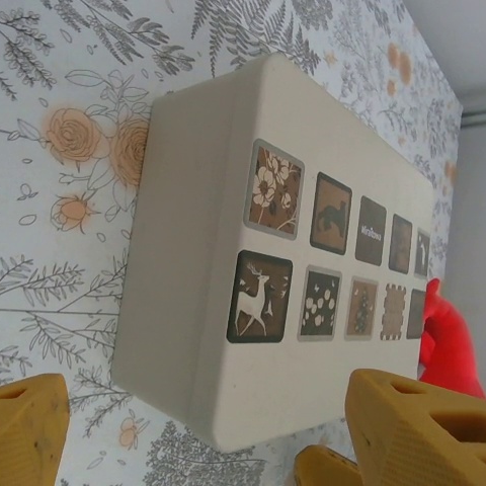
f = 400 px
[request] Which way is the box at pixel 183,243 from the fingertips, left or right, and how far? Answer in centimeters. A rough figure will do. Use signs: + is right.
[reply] -1
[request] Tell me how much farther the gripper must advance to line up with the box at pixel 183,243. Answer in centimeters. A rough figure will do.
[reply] 10
